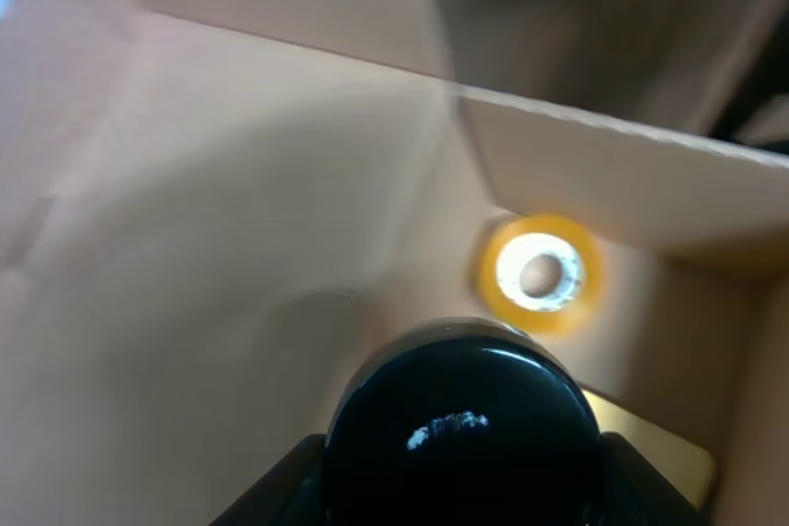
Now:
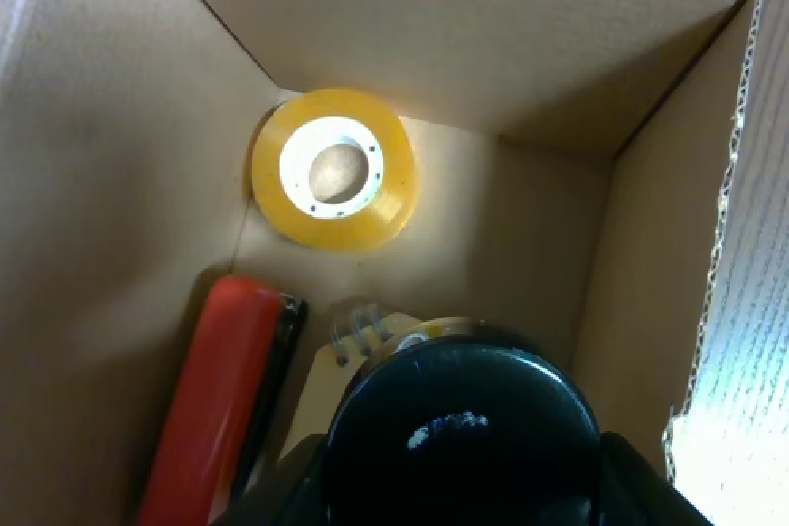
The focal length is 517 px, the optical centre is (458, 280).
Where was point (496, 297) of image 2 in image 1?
[656, 385]
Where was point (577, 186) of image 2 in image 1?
[731, 305]
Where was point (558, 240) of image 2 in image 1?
[712, 346]
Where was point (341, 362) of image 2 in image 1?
hidden
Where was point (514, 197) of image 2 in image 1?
[677, 307]
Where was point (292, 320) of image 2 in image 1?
hidden
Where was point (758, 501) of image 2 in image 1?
out of view
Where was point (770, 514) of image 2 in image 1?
out of view
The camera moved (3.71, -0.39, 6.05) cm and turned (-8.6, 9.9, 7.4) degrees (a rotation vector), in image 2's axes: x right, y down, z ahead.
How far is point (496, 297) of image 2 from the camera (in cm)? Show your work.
In image 1: (656, 385)
Lens distortion: small
With the camera's turn undone = (656, 385) rotated by (8.6, -9.9, -7.4) degrees = (563, 284)
Disparity in x = 563 − 496 = 67 px
Pixels from centre = 563 − 458 = 105 px
Depth = (focal length × move right − pixels from centre × move ahead) ÷ disparity = (517 × 3.71 − 105 × 6.05) ÷ 67 = (1918.07 − 635.25) ÷ 67 = 1282.82 ÷ 67 = 19.1 cm
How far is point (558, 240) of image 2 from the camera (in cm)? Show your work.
In image 1: (712, 346)
Lens distortion: small
With the camera's turn undone = (712, 346) rotated by (8.6, -9.9, -7.4) degrees = (609, 241)
Disparity in x = 609 − 558 = 51 px
Pixels from centre = 609 − 458 = 151 px
Depth = (focal length × move right − pixels from centre × move ahead) ÷ disparity = (517 × 3.71 − 151 × 6.05) ÷ 51 = (1918.07 − 913.55) ÷ 51 = 1004.52 ÷ 51 = 19.7 cm
